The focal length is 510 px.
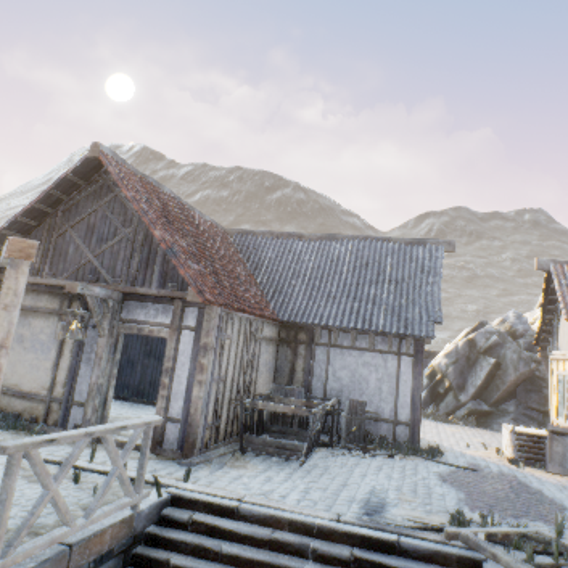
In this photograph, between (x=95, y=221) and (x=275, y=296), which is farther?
(x=275, y=296)

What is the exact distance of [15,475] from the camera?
195 inches

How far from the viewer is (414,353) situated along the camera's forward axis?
1468 centimetres

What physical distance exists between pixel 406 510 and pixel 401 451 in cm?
537

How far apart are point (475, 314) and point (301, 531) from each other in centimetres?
7279

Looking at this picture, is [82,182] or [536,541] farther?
[82,182]

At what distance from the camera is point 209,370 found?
1065 cm

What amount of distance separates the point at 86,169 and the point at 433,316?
9586 mm

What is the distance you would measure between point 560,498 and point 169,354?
8.41m

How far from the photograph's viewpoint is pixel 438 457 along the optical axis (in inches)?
549

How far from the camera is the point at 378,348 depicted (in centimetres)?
1498

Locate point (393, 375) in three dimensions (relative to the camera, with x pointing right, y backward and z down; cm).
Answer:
(303, -1479, 245)

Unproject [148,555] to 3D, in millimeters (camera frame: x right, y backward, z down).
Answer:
(-1788, -7380, 3522)

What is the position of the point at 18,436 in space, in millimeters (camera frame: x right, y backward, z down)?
(-5181, -10566, 2900)

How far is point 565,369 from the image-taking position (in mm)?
15853

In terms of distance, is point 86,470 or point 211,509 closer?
point 211,509

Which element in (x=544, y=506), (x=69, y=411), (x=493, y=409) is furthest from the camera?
(x=493, y=409)

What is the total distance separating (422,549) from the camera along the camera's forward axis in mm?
7262

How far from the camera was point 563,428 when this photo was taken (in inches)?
590

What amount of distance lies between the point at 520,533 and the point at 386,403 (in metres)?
6.89

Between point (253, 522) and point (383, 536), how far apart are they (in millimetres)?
1815

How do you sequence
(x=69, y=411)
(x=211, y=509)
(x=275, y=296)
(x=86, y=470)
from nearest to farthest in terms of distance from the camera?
1. (x=211, y=509)
2. (x=86, y=470)
3. (x=69, y=411)
4. (x=275, y=296)

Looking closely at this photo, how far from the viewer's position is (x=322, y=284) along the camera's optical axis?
15790mm
